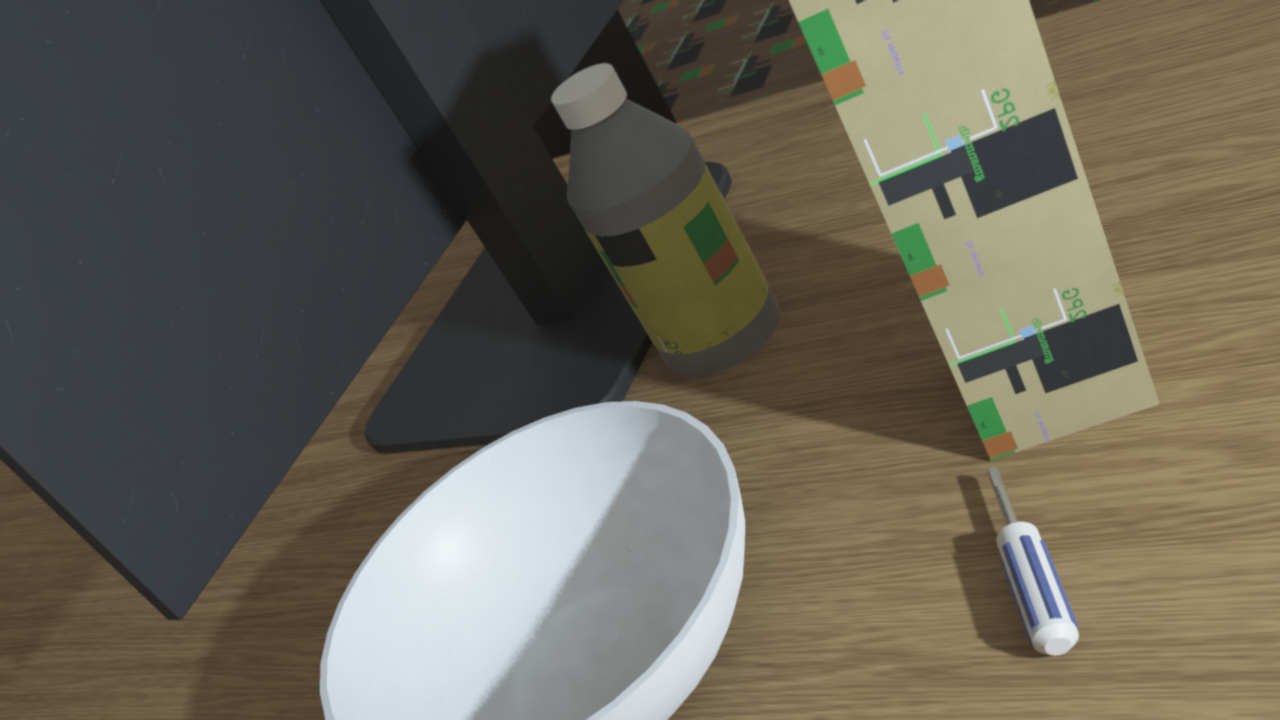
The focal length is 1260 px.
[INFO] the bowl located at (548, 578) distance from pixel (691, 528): 0.071 metres
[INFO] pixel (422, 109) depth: 0.605 metres
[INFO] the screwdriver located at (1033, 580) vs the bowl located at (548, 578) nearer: The screwdriver
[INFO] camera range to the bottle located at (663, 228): 0.546 metres
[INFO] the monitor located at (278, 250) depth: 0.545 metres
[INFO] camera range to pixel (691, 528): 0.489 metres
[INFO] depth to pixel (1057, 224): 0.406 metres
